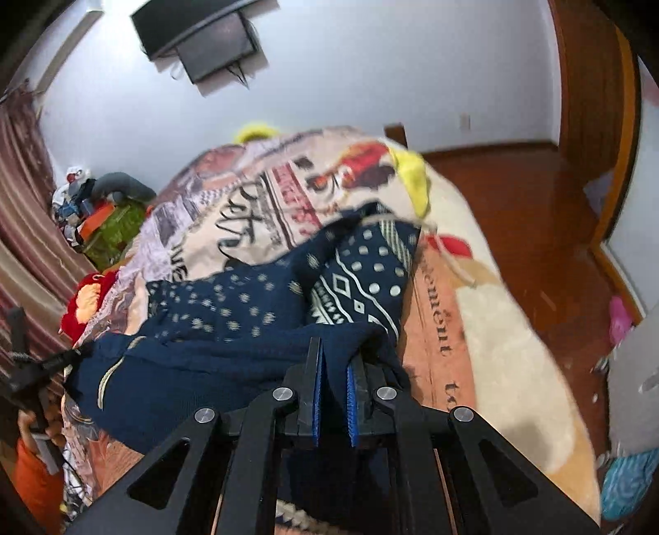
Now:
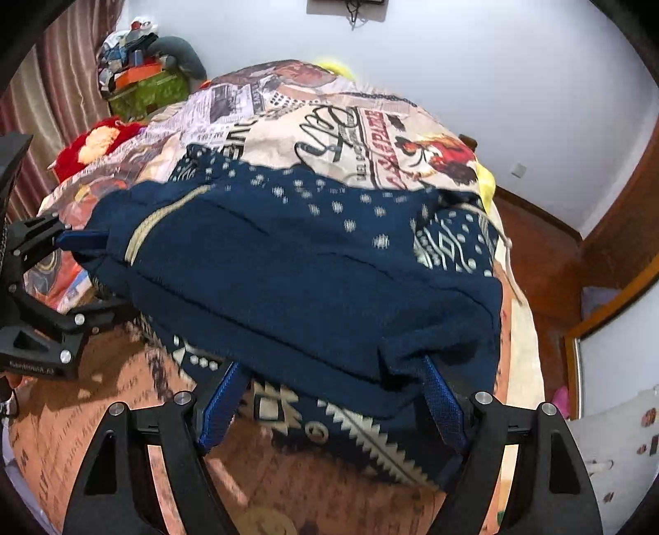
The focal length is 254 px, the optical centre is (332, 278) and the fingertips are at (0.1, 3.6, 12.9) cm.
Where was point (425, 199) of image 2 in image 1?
[309, 248]
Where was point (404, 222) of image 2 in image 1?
[287, 292]
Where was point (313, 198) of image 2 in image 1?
[226, 300]
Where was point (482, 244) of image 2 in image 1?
[385, 256]
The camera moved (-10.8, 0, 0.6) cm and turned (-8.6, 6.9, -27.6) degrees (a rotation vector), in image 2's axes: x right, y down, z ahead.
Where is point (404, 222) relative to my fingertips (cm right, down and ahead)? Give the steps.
Same point in image 1: (287, 292)
Lens distortion: small
With the camera's turn undone = (287, 292) rotated by (8.6, -6.9, 27.6) degrees = (263, 224)
Parallax in x = 263 - 404 = -141 px
Pixels from centre = 263 - 332 = -69 px
Depth = (focal length · move right - pixels from centre · move ahead) / parallax = (254 · (-10.8) - (-69) · 0.6) / (-141) = (-2743.2 - (-41.4)) / (-141) = -2701.8 / (-141) = 19.2 cm
Right of the camera ≈ 5.7 cm
Down from the camera ≈ -4.4 cm
Offset = (right, down, depth) - fingertips = (5.7, -4.4, 19.2) - (0.1, 3.6, 12.9) = (5.6, -8.0, 6.3) cm
Would closing now pinch that exact spot? no
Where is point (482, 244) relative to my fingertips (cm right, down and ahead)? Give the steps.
Same point in image 1: (385, 256)
Lens distortion: too large to triangulate
Depth by eye ≈ 20.1 cm
Right of the camera ≈ 13.7 cm
Down from the camera ≈ -3.1 cm
Offset = (right, down, depth) - fingertips = (13.7, -3.1, 20.1) - (0.1, 3.6, 12.9) = (13.6, -6.7, 7.2) cm
Would closing now pinch that exact spot? no
